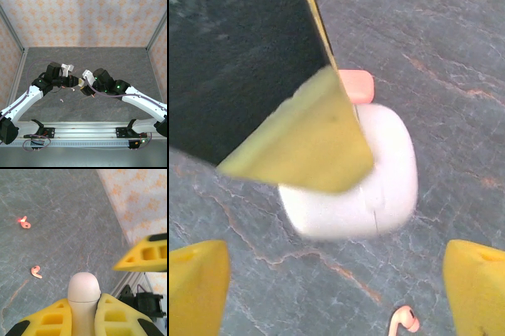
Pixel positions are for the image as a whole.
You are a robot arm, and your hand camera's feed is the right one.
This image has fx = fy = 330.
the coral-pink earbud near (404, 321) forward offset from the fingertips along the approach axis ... 4 in
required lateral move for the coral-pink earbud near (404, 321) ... right
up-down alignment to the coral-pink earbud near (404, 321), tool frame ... down by 8 in
